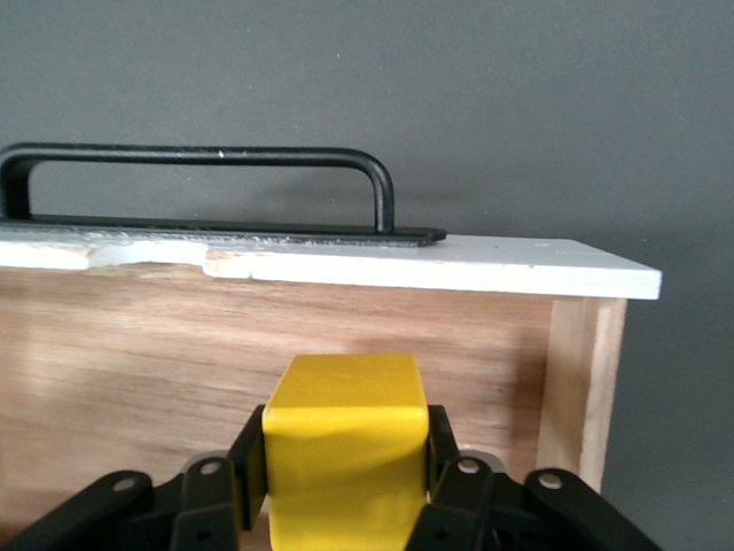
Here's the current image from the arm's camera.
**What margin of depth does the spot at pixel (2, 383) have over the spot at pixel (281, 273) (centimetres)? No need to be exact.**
10

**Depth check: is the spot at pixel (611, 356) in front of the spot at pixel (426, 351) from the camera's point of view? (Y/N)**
Y

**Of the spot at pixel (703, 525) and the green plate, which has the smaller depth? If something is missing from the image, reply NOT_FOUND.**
NOT_FOUND

